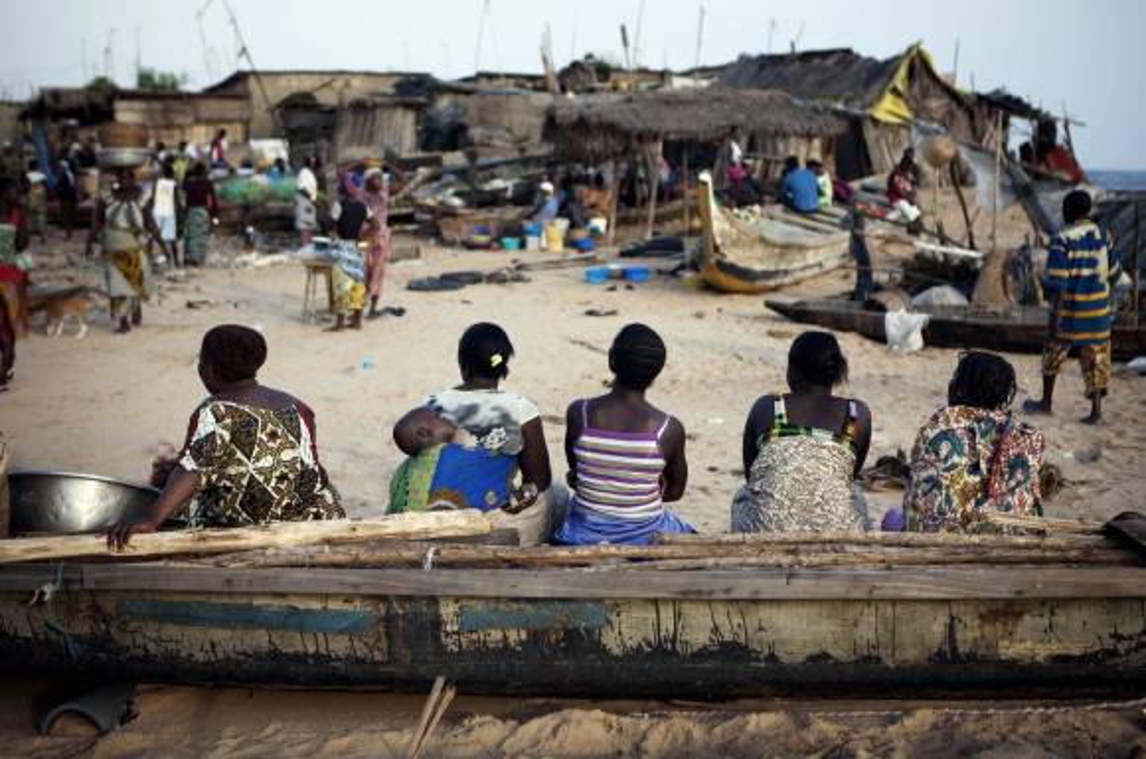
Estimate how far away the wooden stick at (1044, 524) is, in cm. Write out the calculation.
Edge pixels: (986, 522), (1102, 532)
Real size ≈ 39.0 cm
Size in pixels = √((1102 − 986)² + (532 − 522)²) = 116 px
Focal length ≈ 930 px
Depth = focal length × real size ÷ size in pixels = 930 × 39.0 ÷ 116 = 312.7 cm
